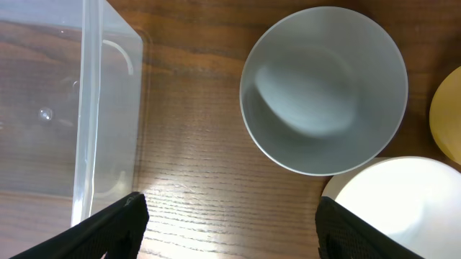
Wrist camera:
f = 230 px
With the gripper as reference, the smooth grey cup sits to the right.
Relative to where the gripper currently aims, the container seen at x=70, y=45 lies 6 inches to the left and 2 inches up.
Ignoring sideways offset, the container seen at x=70, y=45 is ahead of the fingertips along the gripper's pointing direction by 6 inches.
Along the gripper's pointing direction, the smooth grey cup lies ahead of the fingertips by 5 inches.
For the fingers to point right at the smooth grey cup, the wrist-cam view says move up.
